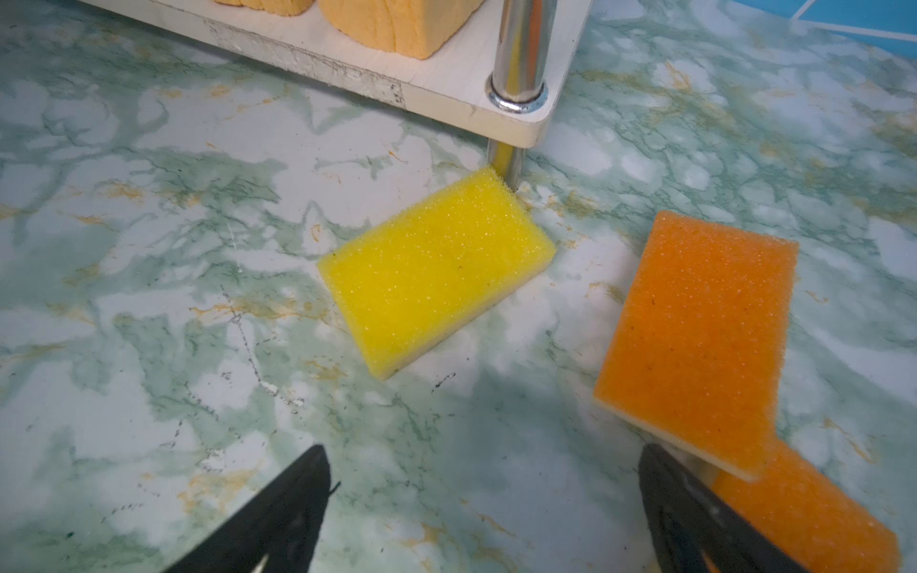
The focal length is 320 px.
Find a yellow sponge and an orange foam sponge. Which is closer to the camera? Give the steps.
Yellow sponge: pixel (431, 267), depth ≈ 17.2 cm
Orange foam sponge: pixel (689, 376), depth ≈ 14.7 cm
Comparison: 14.7 < 17.2
Answer: orange foam sponge
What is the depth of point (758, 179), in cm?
23.3
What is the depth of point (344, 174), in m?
0.22
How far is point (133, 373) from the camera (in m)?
0.17
